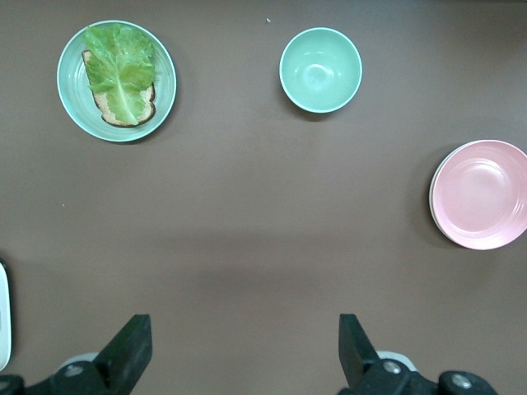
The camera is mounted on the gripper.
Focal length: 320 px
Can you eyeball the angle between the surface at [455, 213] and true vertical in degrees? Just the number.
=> 87
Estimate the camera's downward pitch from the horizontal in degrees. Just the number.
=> 85
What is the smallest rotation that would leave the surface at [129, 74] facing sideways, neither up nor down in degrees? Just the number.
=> 73
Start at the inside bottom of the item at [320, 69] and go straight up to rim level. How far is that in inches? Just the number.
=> 1.1
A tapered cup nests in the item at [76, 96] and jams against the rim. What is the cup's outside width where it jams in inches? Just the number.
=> 7.5
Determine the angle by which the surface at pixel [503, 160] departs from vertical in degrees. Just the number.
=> 68
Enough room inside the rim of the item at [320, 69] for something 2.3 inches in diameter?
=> yes
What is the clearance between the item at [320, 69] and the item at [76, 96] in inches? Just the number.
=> 7.0
